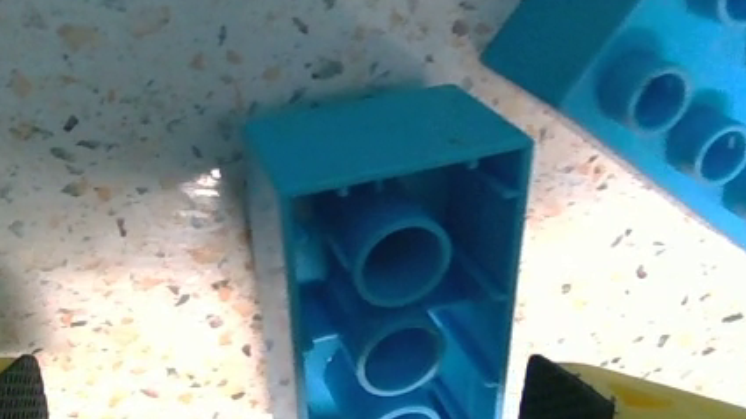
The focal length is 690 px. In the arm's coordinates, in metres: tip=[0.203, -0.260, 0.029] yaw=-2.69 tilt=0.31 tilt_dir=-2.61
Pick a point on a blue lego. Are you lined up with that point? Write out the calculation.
Blue lego: pixel (388, 197)
Going straight down, the gripper lands at: (273, 372)
Gap right in the image ≈ 0.016 m
Gap up in the image ≈ 0.027 m
Image right, in the arm's axes = (cos(yaw), sin(yaw)) = (cos(-2.69), sin(-2.69)) = (-0.900, -0.436)
Image up, in the arm's axes = (-sin(yaw), cos(yaw)) = (0.436, -0.900)
Move = gap right · image right + gap up · image up = 0.016 · (-0.900, -0.436) + 0.027 · (0.436, -0.900) = (-0.003, -0.031) m
Target = tip + move = (0.203, -0.260) + (-0.003, -0.031) = (0.200, -0.291) m
Length of the move = √((-0.003)² + (-0.031)²) = 0.031 m
Lined up (within 0.02 m)? 0.031 ≥ 0.02, so no
